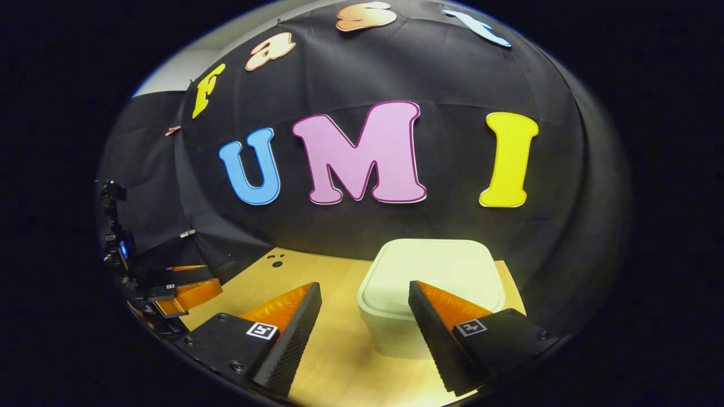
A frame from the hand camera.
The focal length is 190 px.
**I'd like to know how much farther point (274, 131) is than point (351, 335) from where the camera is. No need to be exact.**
Roughly 10 centimeters

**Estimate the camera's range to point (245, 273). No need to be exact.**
Roughly 61 centimeters

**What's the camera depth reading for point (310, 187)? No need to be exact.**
Roughly 52 centimeters

